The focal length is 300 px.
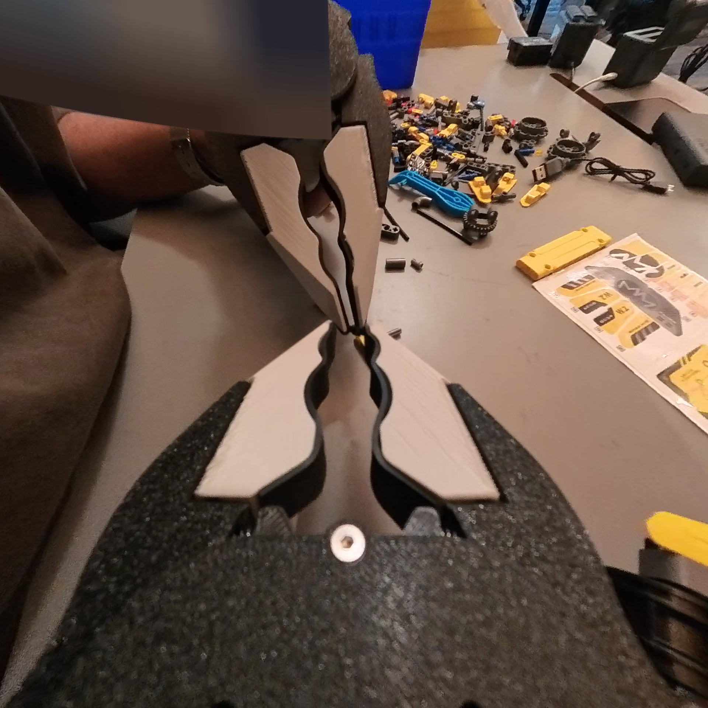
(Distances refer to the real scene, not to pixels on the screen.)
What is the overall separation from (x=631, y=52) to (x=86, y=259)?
2.343 ft

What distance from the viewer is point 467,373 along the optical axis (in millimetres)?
199

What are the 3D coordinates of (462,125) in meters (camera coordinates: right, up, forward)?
(0.136, 0.285, 0.371)

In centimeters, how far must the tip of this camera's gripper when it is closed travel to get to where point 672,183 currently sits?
40.5

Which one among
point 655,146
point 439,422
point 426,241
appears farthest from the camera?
point 655,146

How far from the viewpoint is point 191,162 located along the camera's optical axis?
0.767ft

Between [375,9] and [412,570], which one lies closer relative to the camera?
[412,570]

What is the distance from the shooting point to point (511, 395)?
0.626 ft

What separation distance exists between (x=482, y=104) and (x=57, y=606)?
61.2 cm

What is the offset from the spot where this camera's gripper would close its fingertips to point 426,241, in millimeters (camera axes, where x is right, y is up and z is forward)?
(65, 87, 115)

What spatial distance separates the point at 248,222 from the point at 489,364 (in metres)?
0.247

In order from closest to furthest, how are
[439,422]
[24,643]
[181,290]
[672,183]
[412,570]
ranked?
[412,570]
[439,422]
[24,643]
[181,290]
[672,183]

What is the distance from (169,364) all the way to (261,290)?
85mm

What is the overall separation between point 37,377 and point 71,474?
0.058 metres

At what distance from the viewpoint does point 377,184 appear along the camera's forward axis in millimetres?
155

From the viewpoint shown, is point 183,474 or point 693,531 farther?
point 693,531

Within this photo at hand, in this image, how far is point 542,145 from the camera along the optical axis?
355mm

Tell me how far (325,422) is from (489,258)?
198 millimetres

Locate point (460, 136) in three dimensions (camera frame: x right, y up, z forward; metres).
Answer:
(0.126, 0.257, 0.351)

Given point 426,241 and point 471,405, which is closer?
point 471,405

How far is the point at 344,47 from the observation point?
0.467ft

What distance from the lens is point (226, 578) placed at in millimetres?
47

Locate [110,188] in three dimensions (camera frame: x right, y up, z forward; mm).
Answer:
(-226, 154, 276)

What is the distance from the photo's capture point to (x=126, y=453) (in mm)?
172

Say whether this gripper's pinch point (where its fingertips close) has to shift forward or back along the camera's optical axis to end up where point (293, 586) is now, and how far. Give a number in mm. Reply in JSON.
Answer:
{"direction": "back", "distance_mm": 106}

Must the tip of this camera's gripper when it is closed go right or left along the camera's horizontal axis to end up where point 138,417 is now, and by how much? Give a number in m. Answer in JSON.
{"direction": "left", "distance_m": 0.132}

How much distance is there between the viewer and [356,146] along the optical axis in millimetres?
152
